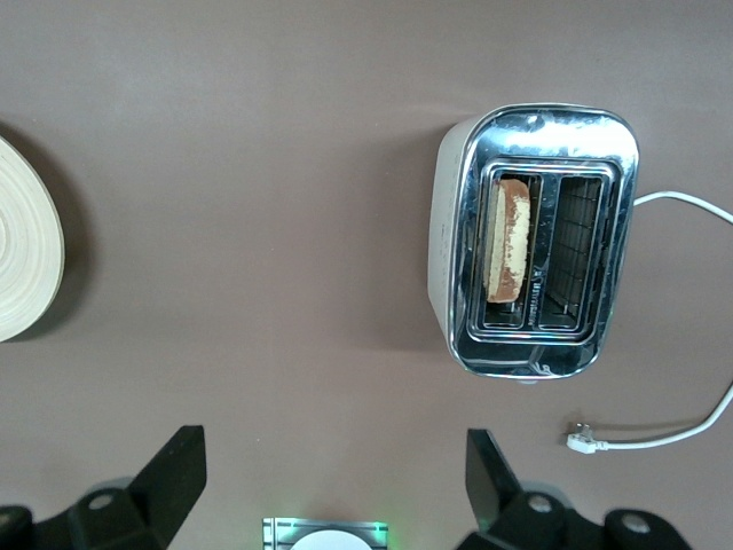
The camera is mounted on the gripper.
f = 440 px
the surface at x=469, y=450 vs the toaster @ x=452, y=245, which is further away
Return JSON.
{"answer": "toaster @ x=452, y=245"}
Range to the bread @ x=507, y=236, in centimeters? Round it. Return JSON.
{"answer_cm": 34}
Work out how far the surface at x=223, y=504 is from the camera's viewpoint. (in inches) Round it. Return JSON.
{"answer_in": 27}
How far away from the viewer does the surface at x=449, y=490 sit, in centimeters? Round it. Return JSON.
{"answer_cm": 68}
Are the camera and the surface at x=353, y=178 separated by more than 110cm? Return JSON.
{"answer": false}
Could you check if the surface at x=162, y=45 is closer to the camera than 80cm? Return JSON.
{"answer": true}
